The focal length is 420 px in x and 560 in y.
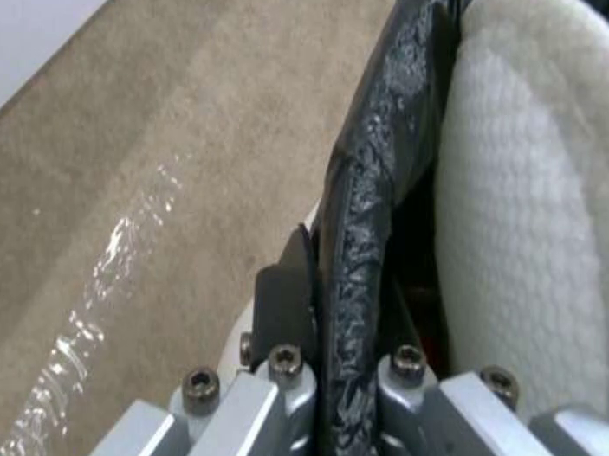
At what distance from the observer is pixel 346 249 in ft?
0.346

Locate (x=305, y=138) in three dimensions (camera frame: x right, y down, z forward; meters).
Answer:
(0.001, -0.115, 0.744)

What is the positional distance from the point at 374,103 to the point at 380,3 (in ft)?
3.313

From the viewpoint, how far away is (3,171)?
1.616 feet

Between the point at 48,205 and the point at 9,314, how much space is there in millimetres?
112

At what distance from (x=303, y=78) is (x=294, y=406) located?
75.9cm

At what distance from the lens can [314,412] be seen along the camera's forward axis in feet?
0.312

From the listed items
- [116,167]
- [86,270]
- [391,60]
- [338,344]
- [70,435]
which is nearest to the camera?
[338,344]

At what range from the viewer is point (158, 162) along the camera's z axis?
0.596 m

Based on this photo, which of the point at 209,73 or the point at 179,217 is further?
the point at 209,73

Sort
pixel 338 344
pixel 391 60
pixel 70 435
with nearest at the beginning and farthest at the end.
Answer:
pixel 338 344
pixel 391 60
pixel 70 435

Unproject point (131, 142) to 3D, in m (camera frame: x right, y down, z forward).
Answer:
(-0.243, -0.090, 0.589)

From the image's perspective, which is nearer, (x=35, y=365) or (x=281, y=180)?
(x=35, y=365)

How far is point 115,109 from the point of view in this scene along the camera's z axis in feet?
1.970

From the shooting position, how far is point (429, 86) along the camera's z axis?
140mm

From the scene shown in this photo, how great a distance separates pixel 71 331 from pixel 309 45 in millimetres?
606

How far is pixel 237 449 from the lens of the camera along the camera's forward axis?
0.073 meters

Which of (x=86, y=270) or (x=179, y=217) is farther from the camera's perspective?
(x=179, y=217)

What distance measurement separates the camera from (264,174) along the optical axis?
2.201 feet

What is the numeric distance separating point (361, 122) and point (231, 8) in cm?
75.7

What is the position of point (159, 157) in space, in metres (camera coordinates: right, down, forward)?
(-0.205, -0.075, 0.598)

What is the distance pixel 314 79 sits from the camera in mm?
823

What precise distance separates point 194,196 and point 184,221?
0.037 meters
